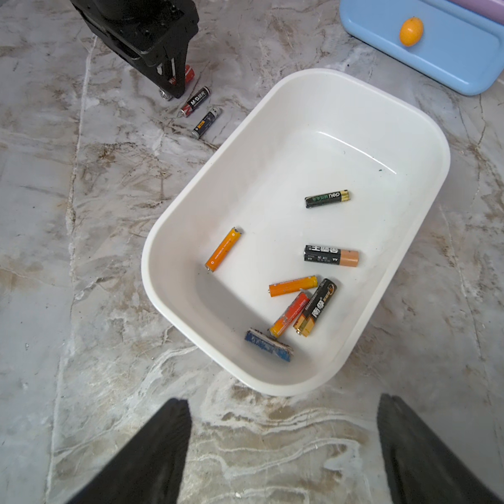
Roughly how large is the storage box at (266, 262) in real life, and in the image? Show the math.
True size ≈ 24.9 cm
Edges: (211, 358), (370, 85)
Size in the image = √((370 - 211)² + (358 - 85)²) = 316 px
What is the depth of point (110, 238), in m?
0.28
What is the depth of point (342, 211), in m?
0.28
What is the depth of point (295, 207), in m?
0.28
